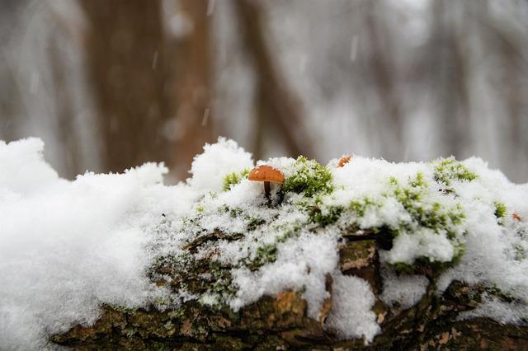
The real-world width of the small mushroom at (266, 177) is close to 1.6 centimetres.
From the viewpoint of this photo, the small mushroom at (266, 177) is 27.0 centimetres away.
